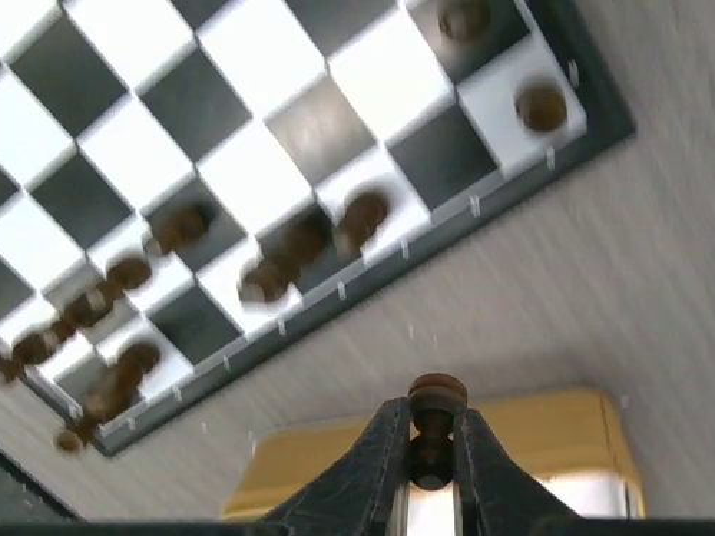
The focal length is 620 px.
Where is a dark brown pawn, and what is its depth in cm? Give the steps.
Location: (539, 101)
Opposite edges: (516, 108), (566, 108)
Size in the image = 566 - 516 = 50 px
True size ≈ 1.7 cm
Depth = focal length * true size / size in the image = 620 * 1.7 / 50 = 21.1 cm
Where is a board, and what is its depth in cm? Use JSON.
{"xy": [45, 121], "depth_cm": 22.4}
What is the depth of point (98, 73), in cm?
21.5
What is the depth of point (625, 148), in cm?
23.2
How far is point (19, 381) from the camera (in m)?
0.303
